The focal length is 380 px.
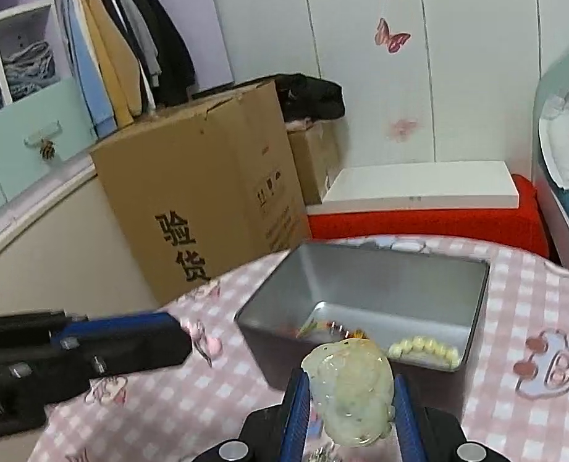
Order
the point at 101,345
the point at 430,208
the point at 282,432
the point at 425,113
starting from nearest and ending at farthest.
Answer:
the point at 282,432
the point at 101,345
the point at 430,208
the point at 425,113

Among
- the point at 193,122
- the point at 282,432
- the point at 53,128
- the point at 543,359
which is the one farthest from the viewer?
the point at 53,128

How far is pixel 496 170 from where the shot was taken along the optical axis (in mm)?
1177

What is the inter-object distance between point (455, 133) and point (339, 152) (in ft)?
1.452

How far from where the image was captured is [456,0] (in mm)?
1016

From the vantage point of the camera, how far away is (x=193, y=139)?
80.2cm

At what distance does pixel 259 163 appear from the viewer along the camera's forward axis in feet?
3.035

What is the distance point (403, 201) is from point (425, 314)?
931mm

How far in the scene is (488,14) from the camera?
995mm

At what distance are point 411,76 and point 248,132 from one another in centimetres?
69.3

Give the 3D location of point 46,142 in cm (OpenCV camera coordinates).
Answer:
(-68.0, -26.8, 91.2)

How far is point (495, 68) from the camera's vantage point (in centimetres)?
108.3

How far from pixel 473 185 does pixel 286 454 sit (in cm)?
120.7

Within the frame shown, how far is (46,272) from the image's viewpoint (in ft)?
2.752

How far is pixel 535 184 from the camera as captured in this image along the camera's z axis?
1.159 meters

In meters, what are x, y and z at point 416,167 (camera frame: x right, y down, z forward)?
(0.472, -0.241, 1.330)

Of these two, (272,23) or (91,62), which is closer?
(91,62)

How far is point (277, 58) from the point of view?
4.419 ft

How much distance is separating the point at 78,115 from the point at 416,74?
1.110m

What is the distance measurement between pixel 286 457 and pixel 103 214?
108.1cm

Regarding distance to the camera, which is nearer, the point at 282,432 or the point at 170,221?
the point at 282,432

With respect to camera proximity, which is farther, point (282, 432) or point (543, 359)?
point (543, 359)

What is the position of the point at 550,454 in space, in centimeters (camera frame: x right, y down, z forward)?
(14.8, 12.5, 14.9)
